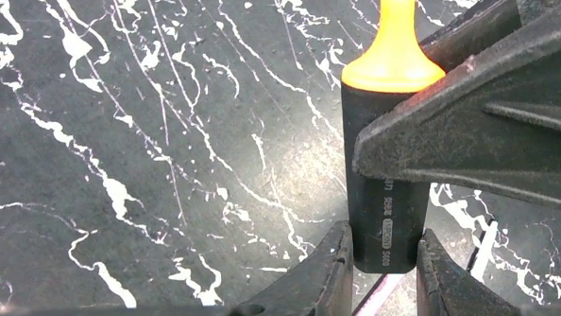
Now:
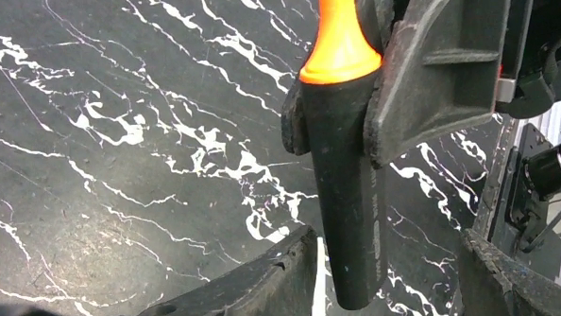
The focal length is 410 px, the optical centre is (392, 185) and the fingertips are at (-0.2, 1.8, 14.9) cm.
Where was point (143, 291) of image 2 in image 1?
[330, 219]
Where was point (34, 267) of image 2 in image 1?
[266, 175]
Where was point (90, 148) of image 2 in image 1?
[324, 88]
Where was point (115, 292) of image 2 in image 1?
[311, 213]
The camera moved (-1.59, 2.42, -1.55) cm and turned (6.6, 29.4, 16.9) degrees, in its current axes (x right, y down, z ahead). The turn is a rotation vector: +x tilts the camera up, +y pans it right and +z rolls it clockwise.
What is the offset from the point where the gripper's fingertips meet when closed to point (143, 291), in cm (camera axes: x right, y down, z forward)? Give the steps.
Match in image 1: (330, 219)
Lens distortion: small
Without the rotation = (330, 219) rotated by (-6.6, -29.4, -16.9) degrees = (97, 340)
Shift in y = 340 - 291 = 49 px
Pixels from centre = 340 - 185 = 155 px
Depth = (focal length * move down - pixels from centre * move ahead) / shift = (410 * 2.42 - 155 * (-1.55)) / 49 = (992.2 - (-240.25)) / 49 = 1232.45 / 49 = 25.2 cm
Right of the camera ≈ -15.5 cm
Down from the camera ≈ 6.6 cm
Offset = (right, down, depth) - fingertips = (-15.5, 6.6, 25.2) - (-0.2, 1.8, 14.9) = (-15.3, 4.8, 10.3) cm
Would closing now pinch that exact spot? no
